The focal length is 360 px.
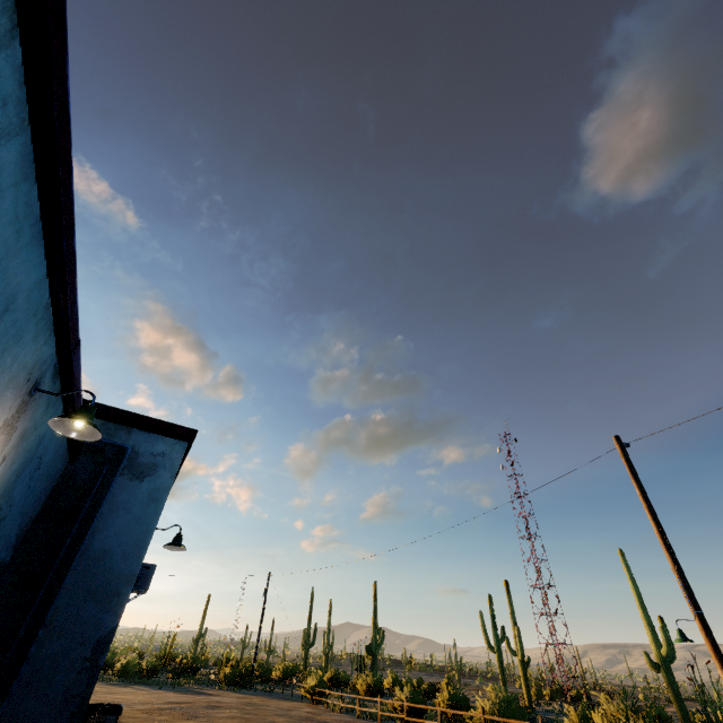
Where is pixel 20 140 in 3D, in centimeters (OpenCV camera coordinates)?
(-201, -130, 213)

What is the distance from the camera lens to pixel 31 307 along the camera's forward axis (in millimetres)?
2955

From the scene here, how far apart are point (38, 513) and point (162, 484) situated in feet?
5.32

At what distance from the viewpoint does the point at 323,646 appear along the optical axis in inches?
1971

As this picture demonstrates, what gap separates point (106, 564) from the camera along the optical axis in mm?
5414

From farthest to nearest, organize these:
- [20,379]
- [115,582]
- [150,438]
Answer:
1. [150,438]
2. [115,582]
3. [20,379]

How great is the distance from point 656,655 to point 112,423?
114 feet

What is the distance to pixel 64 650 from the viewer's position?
15.6 feet

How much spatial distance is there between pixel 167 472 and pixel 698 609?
11786 mm

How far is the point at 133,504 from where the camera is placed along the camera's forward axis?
5.99m

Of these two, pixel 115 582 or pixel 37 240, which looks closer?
pixel 37 240

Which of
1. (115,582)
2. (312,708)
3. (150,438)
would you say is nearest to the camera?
(115,582)

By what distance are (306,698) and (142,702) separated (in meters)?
13.9

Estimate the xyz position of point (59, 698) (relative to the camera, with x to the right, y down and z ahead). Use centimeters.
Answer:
(-377, 420, 451)

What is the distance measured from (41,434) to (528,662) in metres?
44.4

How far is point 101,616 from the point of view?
5.09m

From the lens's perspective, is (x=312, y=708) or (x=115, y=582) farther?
(x=312, y=708)

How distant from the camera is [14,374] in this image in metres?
3.11

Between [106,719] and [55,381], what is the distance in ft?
21.8

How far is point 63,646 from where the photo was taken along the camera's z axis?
476 centimetres

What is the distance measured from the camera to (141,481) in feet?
20.4

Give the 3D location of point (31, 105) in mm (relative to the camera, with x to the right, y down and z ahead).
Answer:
(-1900, -1471, 2078)

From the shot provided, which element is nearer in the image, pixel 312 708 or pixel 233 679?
pixel 312 708
